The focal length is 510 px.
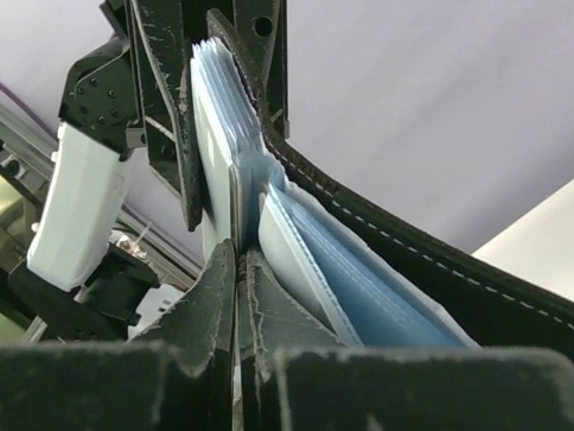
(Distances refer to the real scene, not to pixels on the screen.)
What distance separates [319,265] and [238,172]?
33 mm

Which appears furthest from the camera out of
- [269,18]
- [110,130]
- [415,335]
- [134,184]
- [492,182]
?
[134,184]

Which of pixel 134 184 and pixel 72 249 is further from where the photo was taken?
pixel 134 184

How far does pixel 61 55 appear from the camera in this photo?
0.69 meters

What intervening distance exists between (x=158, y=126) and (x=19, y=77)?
625mm

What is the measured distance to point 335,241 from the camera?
117 millimetres

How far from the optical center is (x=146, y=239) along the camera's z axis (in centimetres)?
80.6

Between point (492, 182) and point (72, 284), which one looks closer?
point (72, 284)

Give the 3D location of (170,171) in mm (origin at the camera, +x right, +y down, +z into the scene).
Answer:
(-52, -20, 223)

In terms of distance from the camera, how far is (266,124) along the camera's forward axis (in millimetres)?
136

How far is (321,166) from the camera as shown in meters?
0.72

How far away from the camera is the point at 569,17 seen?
1.919ft

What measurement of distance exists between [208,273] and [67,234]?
35.5 cm

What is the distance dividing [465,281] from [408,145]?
1.942 feet

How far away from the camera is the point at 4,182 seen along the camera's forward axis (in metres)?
0.63

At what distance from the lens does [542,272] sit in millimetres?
572

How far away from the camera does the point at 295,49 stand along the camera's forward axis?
2.116 feet

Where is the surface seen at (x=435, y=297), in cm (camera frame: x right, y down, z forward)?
(3.4, 1.9, 12.3)

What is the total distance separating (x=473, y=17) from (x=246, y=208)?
1.850ft

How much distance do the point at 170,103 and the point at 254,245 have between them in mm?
82

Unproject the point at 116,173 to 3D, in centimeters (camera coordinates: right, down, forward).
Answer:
(-13.4, -3.3, 39.2)

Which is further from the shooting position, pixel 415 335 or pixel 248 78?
pixel 248 78

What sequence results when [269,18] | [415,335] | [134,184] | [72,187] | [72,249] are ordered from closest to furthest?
[415,335], [269,18], [72,187], [72,249], [134,184]
